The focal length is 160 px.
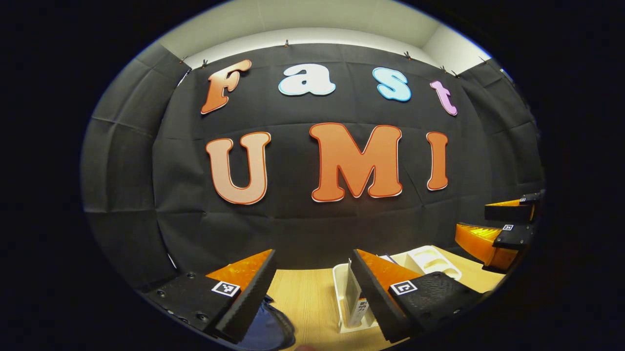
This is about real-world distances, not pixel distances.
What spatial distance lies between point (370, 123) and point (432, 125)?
1.064ft

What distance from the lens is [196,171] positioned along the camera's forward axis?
0.583 metres

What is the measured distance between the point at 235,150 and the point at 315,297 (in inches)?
28.74

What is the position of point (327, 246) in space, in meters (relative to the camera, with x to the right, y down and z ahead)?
(0.068, 0.332, 0.631)

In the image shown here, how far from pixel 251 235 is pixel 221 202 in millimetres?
219

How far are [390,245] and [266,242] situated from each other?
1.905ft

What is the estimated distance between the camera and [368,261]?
110 mm

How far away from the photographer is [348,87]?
53.1cm

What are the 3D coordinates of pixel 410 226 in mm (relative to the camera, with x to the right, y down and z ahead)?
(440, 233, 572)

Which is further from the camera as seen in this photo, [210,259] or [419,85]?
[210,259]

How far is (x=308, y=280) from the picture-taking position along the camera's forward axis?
0.552 meters

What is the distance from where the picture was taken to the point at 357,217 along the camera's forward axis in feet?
1.994

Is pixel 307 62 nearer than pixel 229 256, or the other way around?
pixel 307 62

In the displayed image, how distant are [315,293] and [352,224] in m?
0.365

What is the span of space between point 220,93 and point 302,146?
517 mm

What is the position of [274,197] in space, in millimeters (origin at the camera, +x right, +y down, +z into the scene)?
(-148, 75, 596)

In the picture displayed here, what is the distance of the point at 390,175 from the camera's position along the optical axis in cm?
56.4

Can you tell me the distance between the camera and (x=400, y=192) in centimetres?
56.5

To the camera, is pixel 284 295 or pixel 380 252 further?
pixel 380 252

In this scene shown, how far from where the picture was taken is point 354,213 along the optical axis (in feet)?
1.981

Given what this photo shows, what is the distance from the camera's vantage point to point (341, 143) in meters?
0.547
